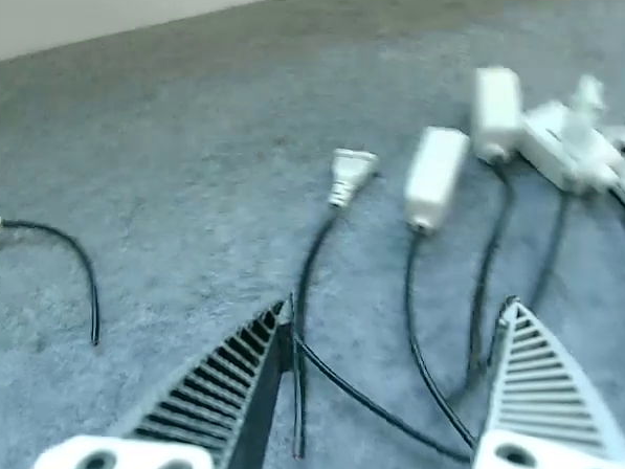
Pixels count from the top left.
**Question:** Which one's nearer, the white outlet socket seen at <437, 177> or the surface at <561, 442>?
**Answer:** the surface at <561, 442>

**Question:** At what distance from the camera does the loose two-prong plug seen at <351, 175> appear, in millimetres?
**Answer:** approx. 257 mm

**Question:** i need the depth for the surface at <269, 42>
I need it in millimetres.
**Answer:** approx. 350 mm

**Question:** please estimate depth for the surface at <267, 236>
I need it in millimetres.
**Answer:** approx. 256 mm

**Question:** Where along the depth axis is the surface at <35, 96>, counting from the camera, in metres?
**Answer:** approx. 0.377 m

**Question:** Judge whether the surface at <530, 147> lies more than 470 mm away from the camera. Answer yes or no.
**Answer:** no

